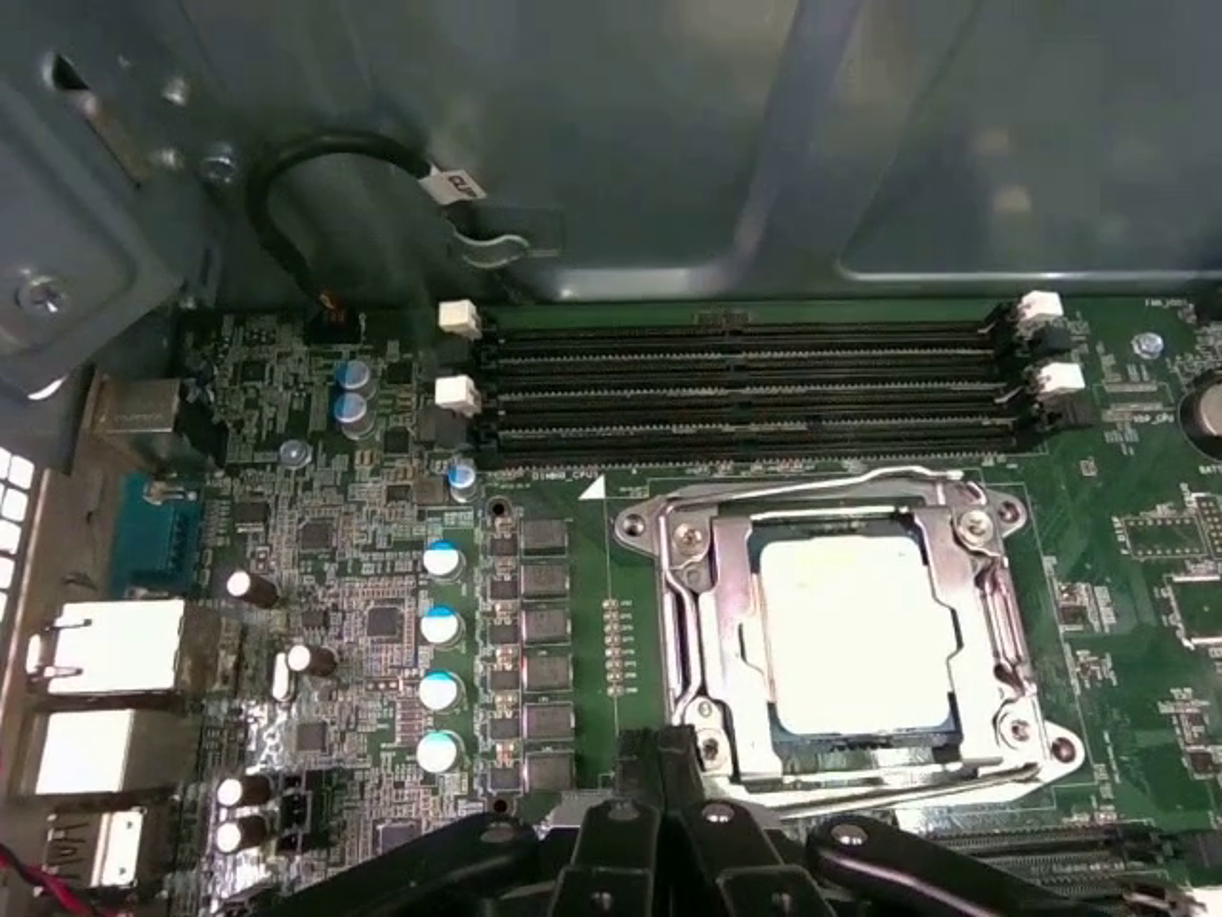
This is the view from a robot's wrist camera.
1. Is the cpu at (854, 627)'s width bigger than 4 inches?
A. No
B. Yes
A
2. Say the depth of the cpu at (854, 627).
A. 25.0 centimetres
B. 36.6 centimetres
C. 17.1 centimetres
C
